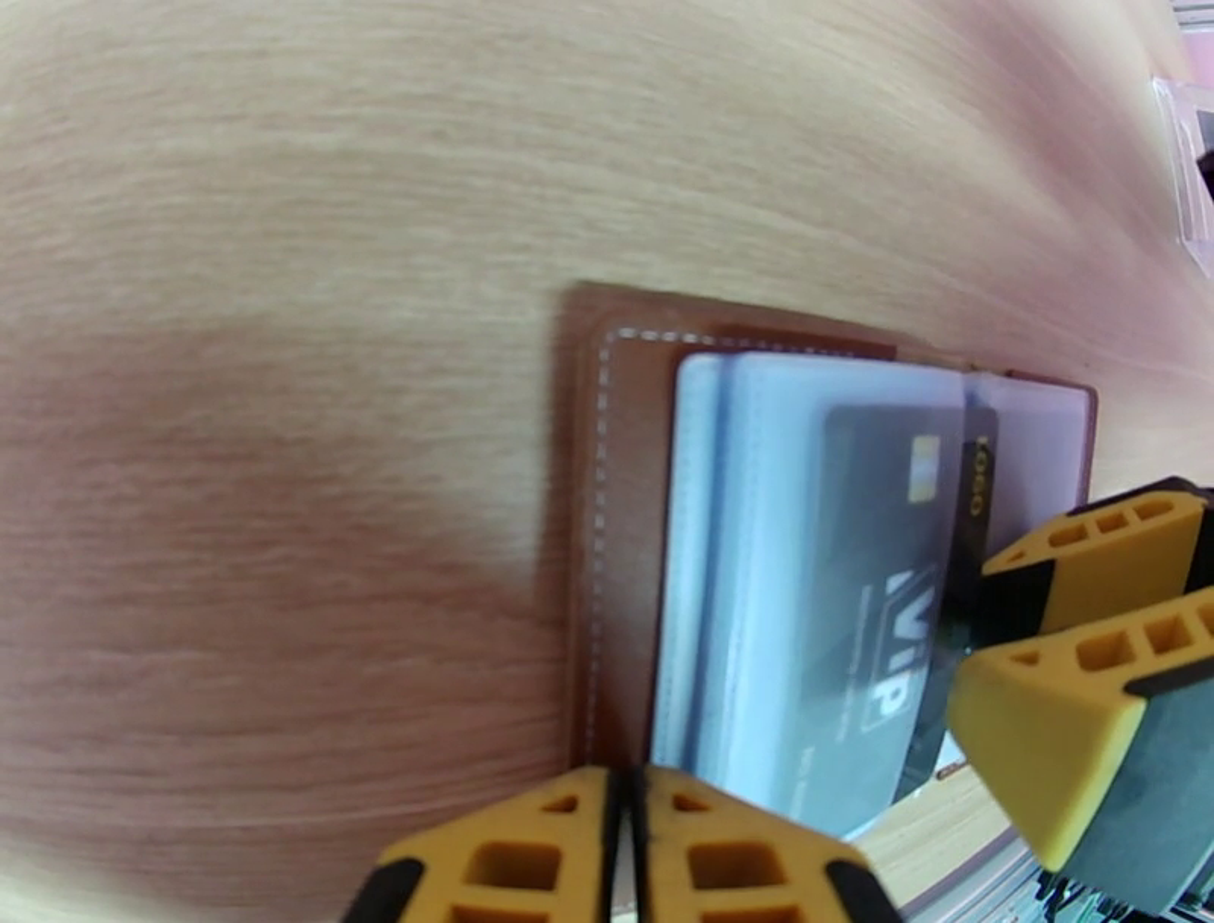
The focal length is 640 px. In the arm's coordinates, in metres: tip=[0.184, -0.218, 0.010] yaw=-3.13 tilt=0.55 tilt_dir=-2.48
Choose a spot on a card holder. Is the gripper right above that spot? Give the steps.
Card holder: at (642, 331)
Spot straight below the gripper: (615, 769)
Offset right in the image ≈ 0.002 m
Offset up in the image ≈ 0.067 m
Image right, in the arm's axes = (cos(yaw), sin(yaw)) = (cos(-3.13), sin(-3.13)) = (-1.000, -0.012)
Image up, in the arm's axes = (-sin(yaw), cos(yaw)) = (0.012, -1.000)
Move = offset right × image right + offset up × image up = 0.002 × (-1.000, -0.012) + 0.067 × (0.012, -1.000) = (-0.001, -0.067) m
Goal = tip + move = (0.184, -0.218) + (-0.001, -0.067) = (0.183, -0.285) m
Length of the move = √((-0.001)² + (-0.067)²) = 0.067 m
Lined up (within 0.02 m)? 0.067 ≥ 0.02, so no
